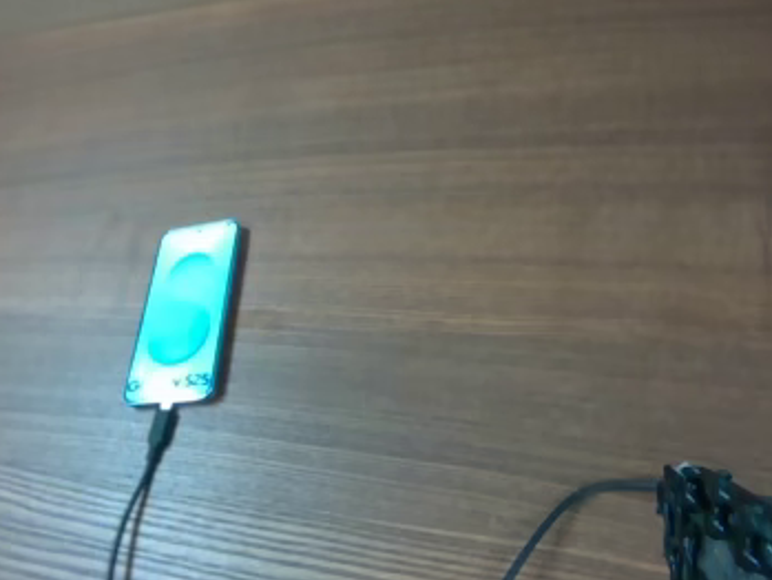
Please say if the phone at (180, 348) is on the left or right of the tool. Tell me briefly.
The phone at (180, 348)? left.
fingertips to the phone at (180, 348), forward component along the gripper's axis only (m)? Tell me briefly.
Roughly 0.346 m.
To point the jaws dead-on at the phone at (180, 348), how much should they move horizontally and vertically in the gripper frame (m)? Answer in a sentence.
Move the gripper 0.100 m left and 0.204 m down.
